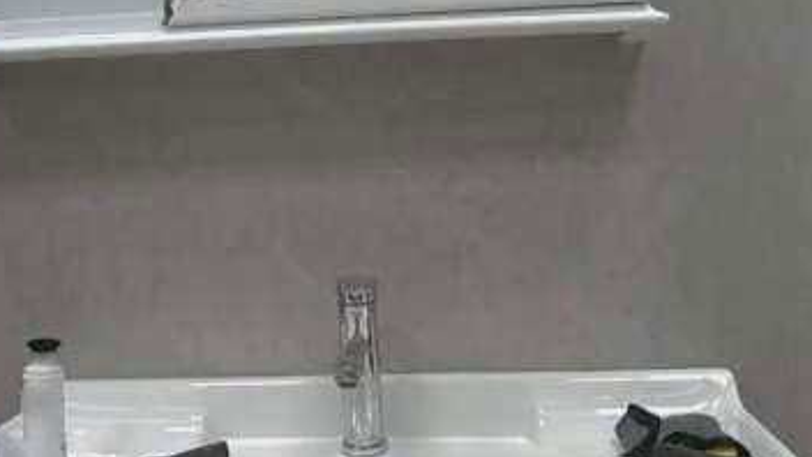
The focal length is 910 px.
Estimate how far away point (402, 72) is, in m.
1.00
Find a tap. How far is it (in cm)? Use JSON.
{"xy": [356, 375], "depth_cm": 86.4}
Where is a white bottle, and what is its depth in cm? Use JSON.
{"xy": [44, 384], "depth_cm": 87.9}
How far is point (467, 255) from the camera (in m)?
1.02
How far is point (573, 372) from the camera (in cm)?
101.1
